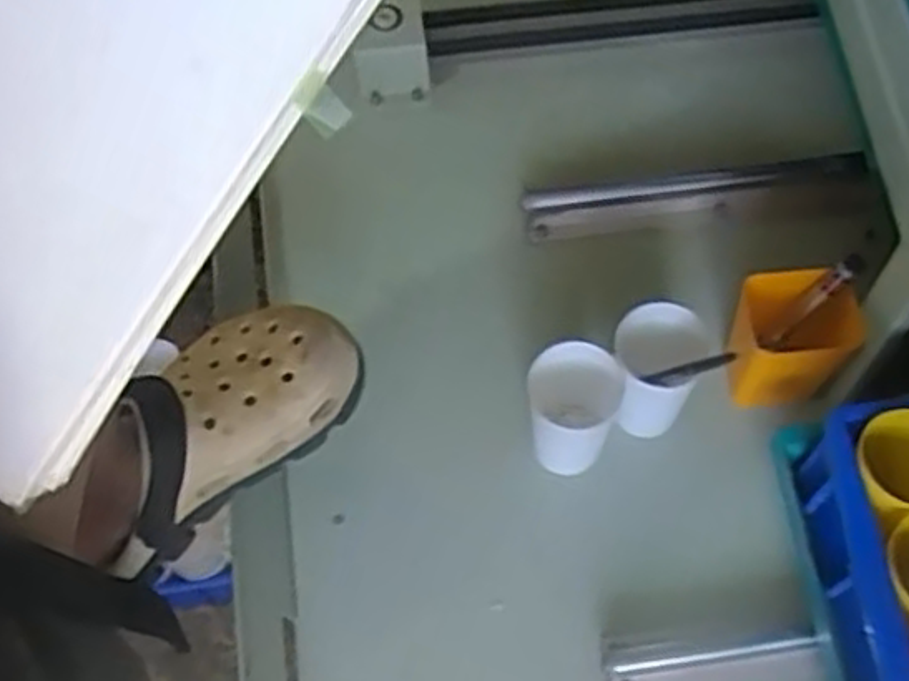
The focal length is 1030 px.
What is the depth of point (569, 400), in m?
0.695
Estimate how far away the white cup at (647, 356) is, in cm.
73.6
